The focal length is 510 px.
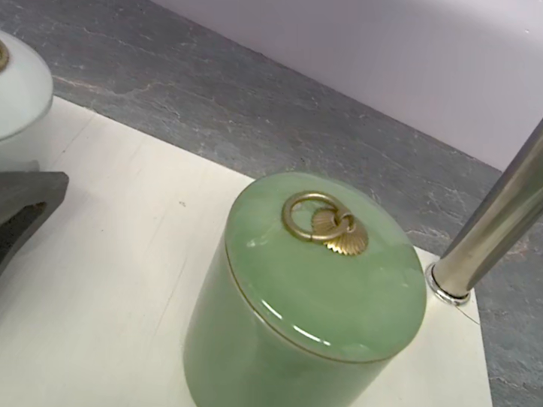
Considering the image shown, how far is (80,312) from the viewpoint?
23.6 cm

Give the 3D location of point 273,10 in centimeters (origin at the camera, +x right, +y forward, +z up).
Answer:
(0.2, 55.8, 20.5)

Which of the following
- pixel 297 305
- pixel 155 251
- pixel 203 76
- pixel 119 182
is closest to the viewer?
pixel 297 305

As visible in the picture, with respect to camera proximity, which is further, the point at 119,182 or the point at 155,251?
the point at 119,182

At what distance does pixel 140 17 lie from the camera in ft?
1.803

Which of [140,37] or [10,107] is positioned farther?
[140,37]

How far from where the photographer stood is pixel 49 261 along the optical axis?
0.809 ft

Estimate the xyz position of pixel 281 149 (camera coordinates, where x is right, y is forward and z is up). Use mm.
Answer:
(9, 480, 50)

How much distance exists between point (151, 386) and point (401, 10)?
447mm

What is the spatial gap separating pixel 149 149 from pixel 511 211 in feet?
0.716

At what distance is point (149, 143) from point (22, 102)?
0.142 m

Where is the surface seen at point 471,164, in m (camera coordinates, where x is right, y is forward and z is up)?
(0.231, 0.586, 0.044)

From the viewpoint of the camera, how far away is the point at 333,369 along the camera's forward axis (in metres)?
0.172

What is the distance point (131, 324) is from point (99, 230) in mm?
55

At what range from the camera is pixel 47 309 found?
0.232 metres

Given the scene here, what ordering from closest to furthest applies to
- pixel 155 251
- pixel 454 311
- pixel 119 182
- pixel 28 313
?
pixel 28 313 → pixel 155 251 → pixel 119 182 → pixel 454 311

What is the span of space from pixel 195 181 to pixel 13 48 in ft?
0.456

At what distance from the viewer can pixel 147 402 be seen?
221 millimetres

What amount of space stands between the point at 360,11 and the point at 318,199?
0.404m

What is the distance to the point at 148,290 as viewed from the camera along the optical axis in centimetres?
25.6

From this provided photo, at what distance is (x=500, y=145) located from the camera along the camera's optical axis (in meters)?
0.588

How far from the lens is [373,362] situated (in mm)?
171

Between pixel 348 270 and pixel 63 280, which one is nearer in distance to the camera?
pixel 348 270
